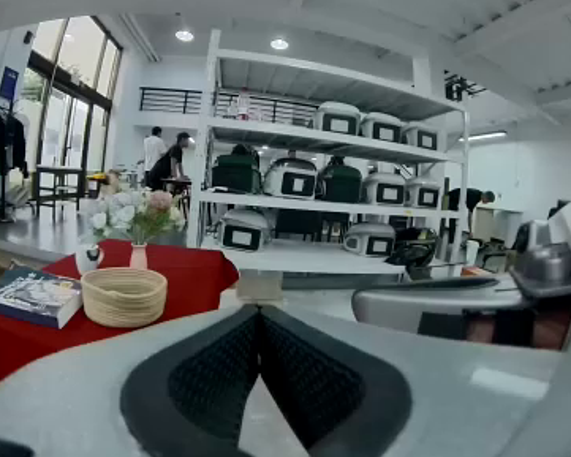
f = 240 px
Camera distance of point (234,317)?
96 mm
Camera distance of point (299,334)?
83 mm
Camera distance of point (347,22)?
1729 mm
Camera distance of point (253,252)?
1538 mm
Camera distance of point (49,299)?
411 mm
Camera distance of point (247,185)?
1455 mm
